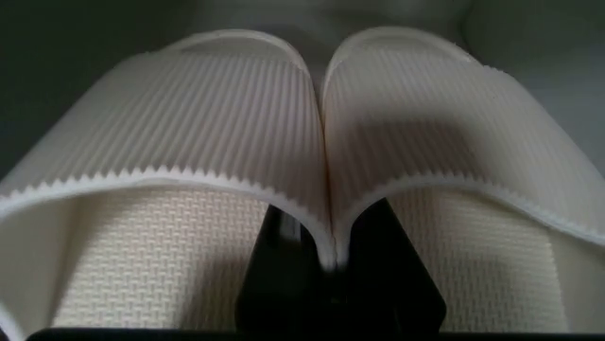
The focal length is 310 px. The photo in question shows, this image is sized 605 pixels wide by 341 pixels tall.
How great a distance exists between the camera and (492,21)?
20.9cm

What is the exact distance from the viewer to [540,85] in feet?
0.566

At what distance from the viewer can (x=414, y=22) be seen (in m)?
0.231

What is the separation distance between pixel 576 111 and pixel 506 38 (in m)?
0.073

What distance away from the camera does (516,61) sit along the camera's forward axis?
19.0 centimetres

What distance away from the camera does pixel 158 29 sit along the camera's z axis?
0.226 m

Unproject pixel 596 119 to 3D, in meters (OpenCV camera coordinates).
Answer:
(0.140, -0.023, 0.142)

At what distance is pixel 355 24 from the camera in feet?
0.759

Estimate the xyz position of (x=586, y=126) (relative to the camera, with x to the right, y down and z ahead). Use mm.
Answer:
(140, -21, 147)

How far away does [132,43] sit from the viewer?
0.217 meters

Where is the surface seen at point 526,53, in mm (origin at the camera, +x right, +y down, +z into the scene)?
(137, -70, 182)

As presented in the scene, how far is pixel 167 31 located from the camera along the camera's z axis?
22.7 cm

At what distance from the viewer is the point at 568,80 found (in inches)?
6.11
